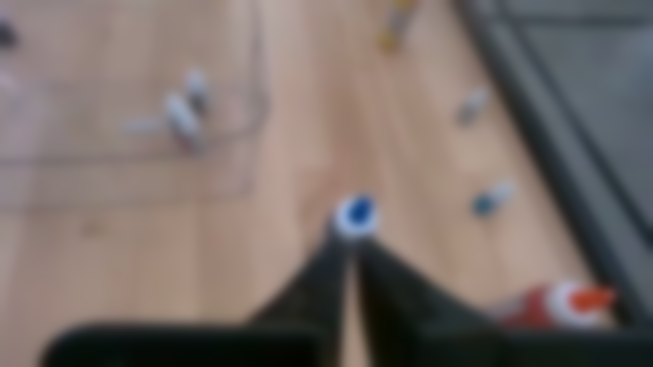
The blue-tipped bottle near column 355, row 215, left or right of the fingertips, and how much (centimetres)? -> 1.5 right
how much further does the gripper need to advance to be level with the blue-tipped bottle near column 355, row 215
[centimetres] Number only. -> 12.3
